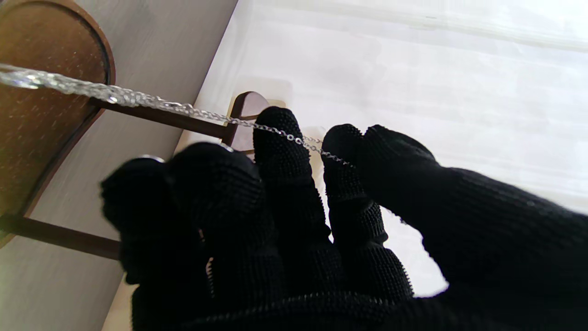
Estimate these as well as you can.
The depth of the point at <413, 25> is 56.2 centimeters.
distance from the point at <90, 265> to the point at <95, 145> is roughly 16.9 centimeters
The estimated distance from the point at <117, 66> to the point at <413, 25> is 57.7 centimeters.
The picture puts the point at <95, 59> at a depth of 26.3 centimeters.
Along the camera's viewing axis, the point at <208, 47> is 52.2 centimeters out.
